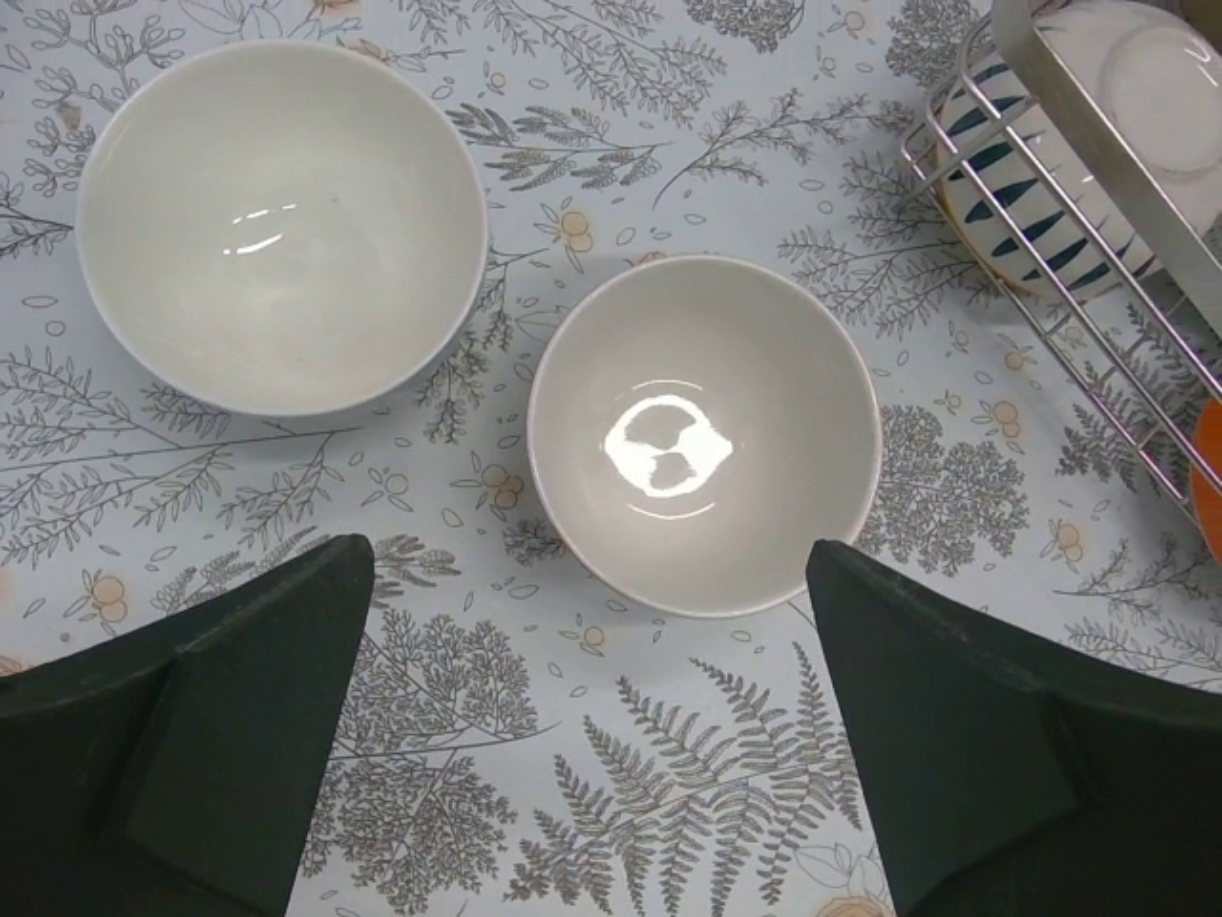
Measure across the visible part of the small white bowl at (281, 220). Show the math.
Actual size ≈ 11.7 cm
Edges: (77, 229), (485, 229)
Size in pixels = 485 - 77 = 408 px
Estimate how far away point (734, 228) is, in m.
0.31
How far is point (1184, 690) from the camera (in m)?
0.07
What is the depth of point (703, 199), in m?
0.31
